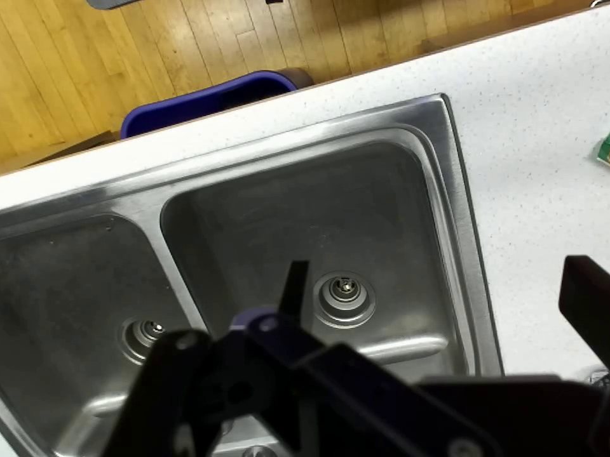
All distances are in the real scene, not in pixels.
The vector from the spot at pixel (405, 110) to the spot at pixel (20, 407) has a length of 0.81 metres.
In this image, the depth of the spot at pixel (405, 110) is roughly 0.53 metres.
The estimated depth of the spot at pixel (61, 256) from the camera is 0.84 metres.
